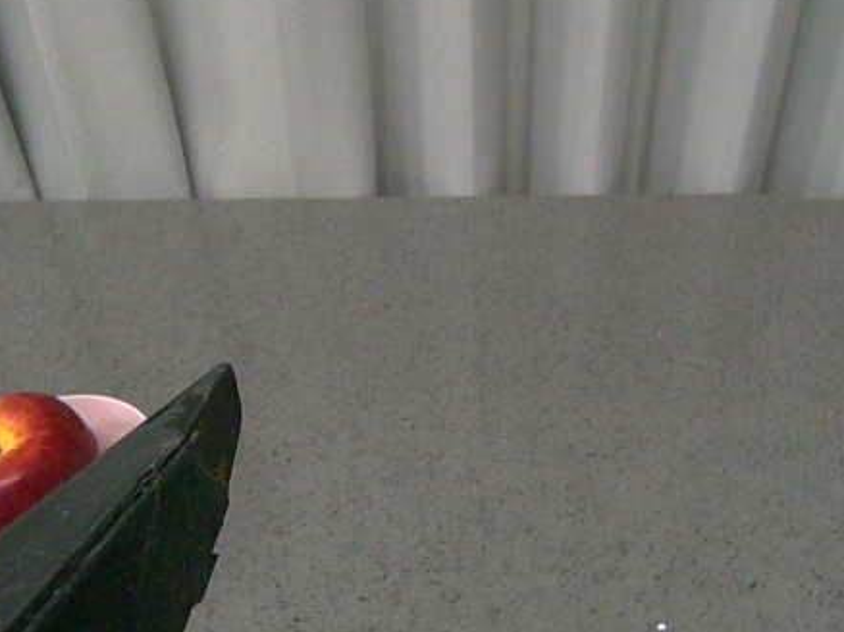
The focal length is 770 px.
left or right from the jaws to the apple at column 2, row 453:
Left
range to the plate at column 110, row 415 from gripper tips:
41.1 cm
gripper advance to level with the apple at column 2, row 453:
17.6 cm
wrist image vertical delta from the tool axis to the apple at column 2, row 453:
Down: 20.9 cm
